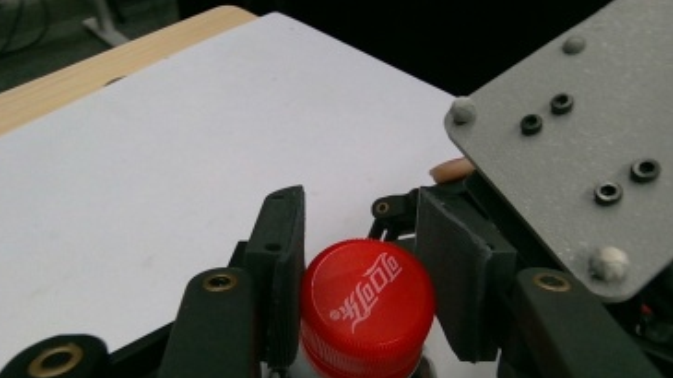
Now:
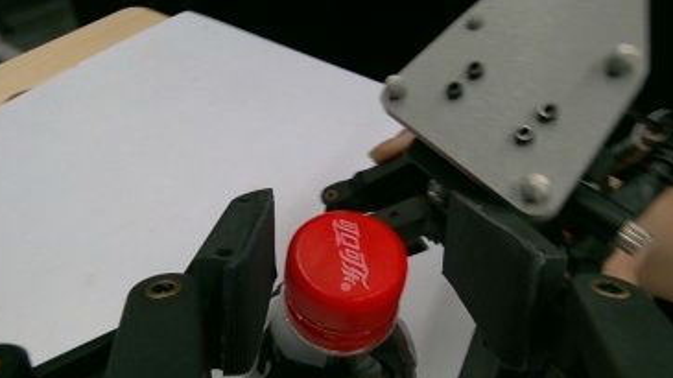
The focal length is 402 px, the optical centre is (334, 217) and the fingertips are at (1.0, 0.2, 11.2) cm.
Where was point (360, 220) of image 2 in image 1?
[395, 254]
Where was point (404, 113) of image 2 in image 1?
[467, 141]
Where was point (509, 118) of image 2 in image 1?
[593, 170]
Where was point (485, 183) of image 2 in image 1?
[546, 243]
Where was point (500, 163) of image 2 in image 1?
[570, 222]
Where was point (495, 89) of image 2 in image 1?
[582, 130]
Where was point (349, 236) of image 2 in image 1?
[376, 271]
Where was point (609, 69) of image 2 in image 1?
out of view
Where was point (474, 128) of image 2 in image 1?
[547, 173]
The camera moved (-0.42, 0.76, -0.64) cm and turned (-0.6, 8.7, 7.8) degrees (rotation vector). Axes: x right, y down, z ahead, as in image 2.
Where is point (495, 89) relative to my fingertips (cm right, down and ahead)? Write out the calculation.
In image 1: (582, 130)
Lens distortion: small
Corrected for the turn = (582, 130) rotated by (0.6, -8.7, -7.8) degrees = (492, 106)
Shift in y = 106 - 89 = 17 px
Pixels from centre = 106 - 217 = -111 px
Depth = (focal length × move down - pixels from centre × move ahead) / shift = (402 × 0.76 - (-111) × (-0.64)) / 17 = (305.52 - 71.04) / 17 = 234.48 / 17 = 13.8 cm
Right of the camera = (x - centre x) × depth / focal length = (495 - 334) × 13.8 / 402 = 5.5 cm
Down from the camera = (y - centre y) × depth / focal length = (89 - 217) × 13.8 / 402 = -4.4 cm
Offset = (right, down, depth) - fingertips = (5.5, -4.4, 13.8) - (1.0, 0.2, 11.2) = (4.5, -4.6, 2.6) cm
Between the fingers? no
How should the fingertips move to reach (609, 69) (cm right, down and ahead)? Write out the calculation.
In image 1: out of view, so can't triangulate
Depth ≈ 12.4 cm
Right of the camera ≈ 8.6 cm
Down from the camera ≈ -4.7 cm
Offset = (right, down, depth) - fingertips = (8.6, -4.7, 12.4) - (1.0, 0.2, 11.2) = (7.6, -4.9, 1.2) cm
Between the fingers? no
